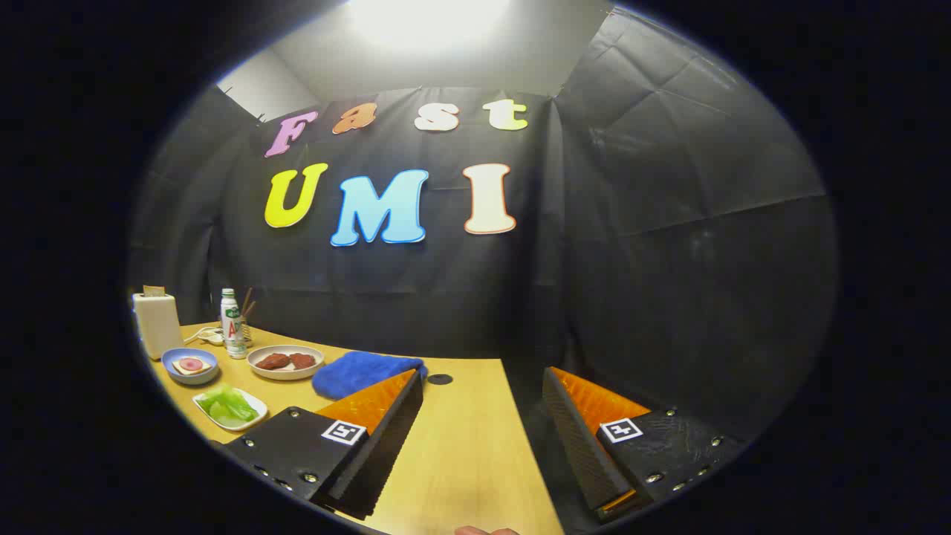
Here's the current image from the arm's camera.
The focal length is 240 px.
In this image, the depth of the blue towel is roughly 36.3cm.
